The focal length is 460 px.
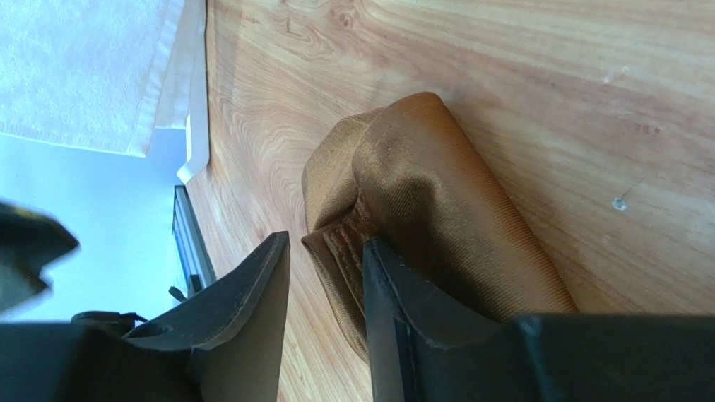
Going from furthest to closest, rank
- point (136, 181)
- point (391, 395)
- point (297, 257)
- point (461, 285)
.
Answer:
point (136, 181)
point (297, 257)
point (461, 285)
point (391, 395)

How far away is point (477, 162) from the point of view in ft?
0.410

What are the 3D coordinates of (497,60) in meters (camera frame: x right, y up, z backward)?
(0.038, 0.039, -0.127)

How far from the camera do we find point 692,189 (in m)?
0.088

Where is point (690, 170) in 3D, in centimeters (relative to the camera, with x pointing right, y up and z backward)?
(6.1, 0.6, -8.8)

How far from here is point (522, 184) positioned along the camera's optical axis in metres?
0.121

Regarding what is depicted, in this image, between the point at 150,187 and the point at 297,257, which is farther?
the point at 150,187

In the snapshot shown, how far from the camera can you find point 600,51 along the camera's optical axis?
102 millimetres

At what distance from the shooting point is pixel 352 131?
0.481 ft

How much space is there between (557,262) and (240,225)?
29.3 cm

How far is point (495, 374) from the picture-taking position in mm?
38

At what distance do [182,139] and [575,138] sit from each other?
42.8 cm

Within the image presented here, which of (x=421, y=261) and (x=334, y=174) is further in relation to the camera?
(x=334, y=174)

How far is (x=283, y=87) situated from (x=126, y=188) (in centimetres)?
48.3

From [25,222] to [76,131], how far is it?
0.929 ft

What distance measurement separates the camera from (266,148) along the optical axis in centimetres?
30.5

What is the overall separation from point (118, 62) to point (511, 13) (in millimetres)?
361

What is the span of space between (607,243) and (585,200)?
11 millimetres

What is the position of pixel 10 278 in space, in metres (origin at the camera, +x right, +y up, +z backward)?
(-0.092, -0.021, -0.114)

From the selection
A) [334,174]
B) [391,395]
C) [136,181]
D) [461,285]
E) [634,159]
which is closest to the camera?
[391,395]

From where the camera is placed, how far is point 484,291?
11.4 cm

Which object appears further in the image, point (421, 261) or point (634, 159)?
point (421, 261)

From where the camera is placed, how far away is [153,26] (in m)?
0.394
